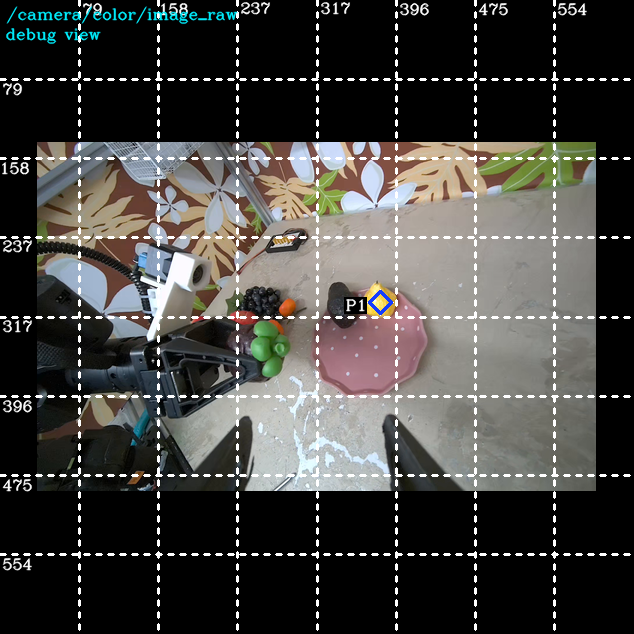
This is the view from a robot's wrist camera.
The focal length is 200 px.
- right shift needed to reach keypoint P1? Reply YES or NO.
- YES
